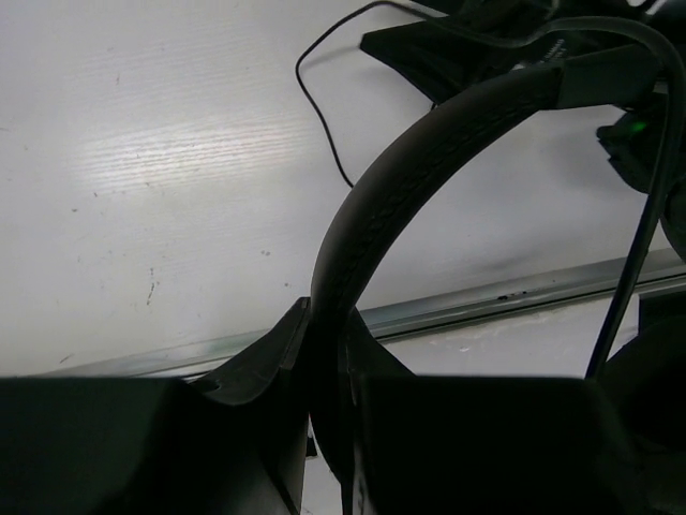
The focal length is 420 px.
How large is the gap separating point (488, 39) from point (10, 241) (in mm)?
460

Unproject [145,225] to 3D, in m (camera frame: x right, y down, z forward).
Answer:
(-0.199, -0.036, 0.421)

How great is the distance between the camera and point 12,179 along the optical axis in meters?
0.397

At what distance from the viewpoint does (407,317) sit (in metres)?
0.474

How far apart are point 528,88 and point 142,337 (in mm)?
454

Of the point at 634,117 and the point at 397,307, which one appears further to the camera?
the point at 397,307

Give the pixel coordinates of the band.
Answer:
(429, 161)

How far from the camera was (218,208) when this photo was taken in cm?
42.5

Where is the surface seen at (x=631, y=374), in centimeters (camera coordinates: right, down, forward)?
(11.3, 4.4, 16.2)

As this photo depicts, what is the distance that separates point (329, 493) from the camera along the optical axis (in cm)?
50.9

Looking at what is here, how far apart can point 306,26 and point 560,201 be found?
0.322 m

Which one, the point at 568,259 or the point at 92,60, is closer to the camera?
the point at 92,60

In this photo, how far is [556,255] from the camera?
1.565 ft

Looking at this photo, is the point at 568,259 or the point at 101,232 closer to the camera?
the point at 101,232

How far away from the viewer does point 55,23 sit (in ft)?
1.218

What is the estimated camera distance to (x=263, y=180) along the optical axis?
42.3cm

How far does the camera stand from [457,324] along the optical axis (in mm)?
480

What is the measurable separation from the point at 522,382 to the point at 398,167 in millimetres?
70
